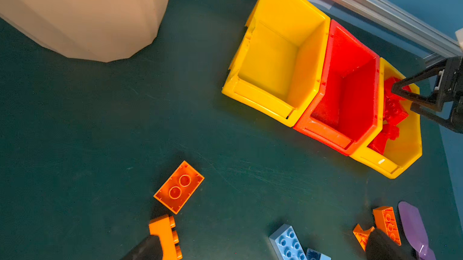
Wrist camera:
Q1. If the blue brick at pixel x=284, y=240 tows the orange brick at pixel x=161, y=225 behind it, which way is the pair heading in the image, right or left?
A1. Right

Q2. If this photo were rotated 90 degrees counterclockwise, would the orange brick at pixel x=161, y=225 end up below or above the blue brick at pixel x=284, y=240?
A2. Below

